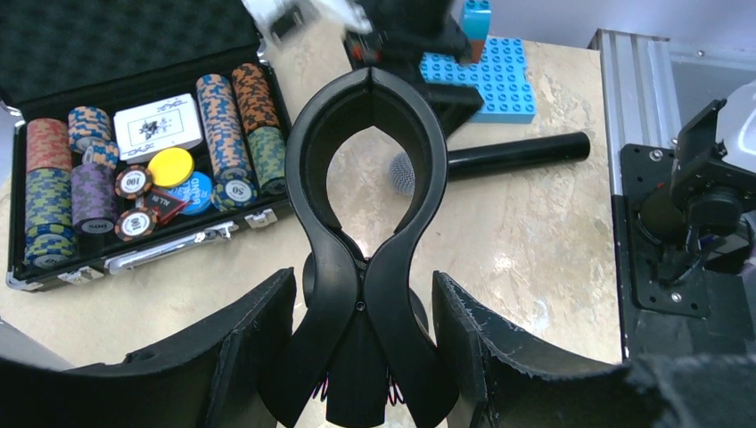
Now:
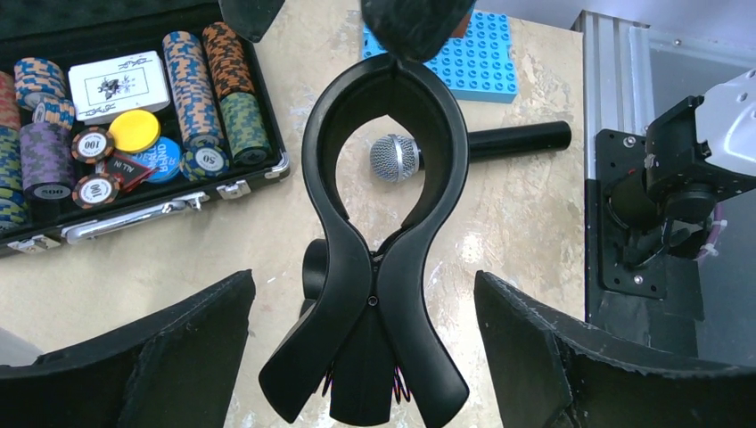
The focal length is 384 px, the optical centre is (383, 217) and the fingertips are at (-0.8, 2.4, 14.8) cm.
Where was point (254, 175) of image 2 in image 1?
[279, 204]
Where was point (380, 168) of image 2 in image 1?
[400, 192]
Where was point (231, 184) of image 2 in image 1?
[258, 213]
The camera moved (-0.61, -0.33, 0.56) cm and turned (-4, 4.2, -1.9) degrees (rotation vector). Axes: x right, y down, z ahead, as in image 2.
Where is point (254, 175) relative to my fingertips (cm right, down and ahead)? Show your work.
In image 1: (279, 204)
Lens distortion: small
Corrected for the turn = (279, 204) rotated by (4, -4.2, 1.9) degrees = (248, 172)
Shift in x = 248 - 254 = -6 px, too small to triangulate
Estimated depth ~ 37.6 cm
Right of the camera = (x - centre x) * depth / focal length = (254 - 383) * 37.6 / 384 = -12.6 cm
Down from the camera = (y - centre y) * depth / focal length = (175 - 217) * 37.6 / 384 = -4.1 cm
From the fingertips = (right, down, depth) - fingertips = (-12.6, -4.1, 37.6) - (-0.8, 2.4, 14.8) = (-11.8, -6.5, 22.8) cm
Would the fingertips close on that exact spot? no
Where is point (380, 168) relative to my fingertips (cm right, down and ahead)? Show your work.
In image 1: (400, 192)
Lens distortion: small
Corrected for the turn = (400, 192) rotated by (4, -4.2, 1.9) degrees = (373, 165)
Shift in x = 373 - 380 = -7 px, too small to triangulate
Estimated depth ~ 40.5 cm
Right of the camera = (x - centre x) * depth / focal length = (380 - 383) * 40.5 / 384 = -0.3 cm
Down from the camera = (y - centre y) * depth / focal length = (168 - 217) * 40.5 / 384 = -5.2 cm
From the fingertips = (right, down, depth) - fingertips = (-0.3, -5.2, 40.5) - (-0.8, 2.4, 14.8) = (0.5, -7.6, 25.7) cm
Would the fingertips close on that exact spot? no
